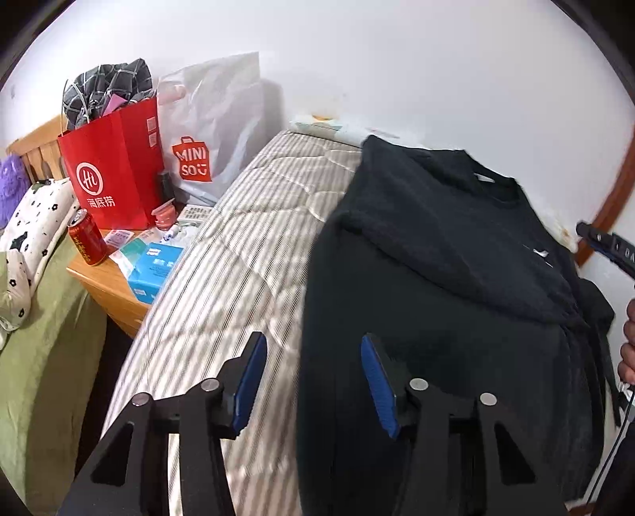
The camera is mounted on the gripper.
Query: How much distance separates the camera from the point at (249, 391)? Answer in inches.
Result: approx. 3.2 inches
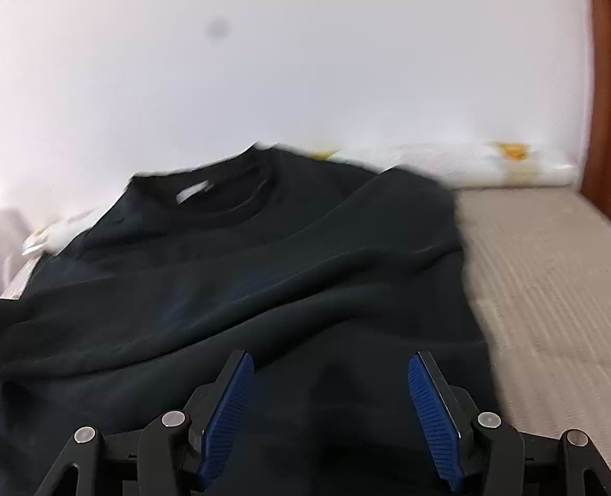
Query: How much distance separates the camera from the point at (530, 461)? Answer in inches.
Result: approx. 2.1 inches
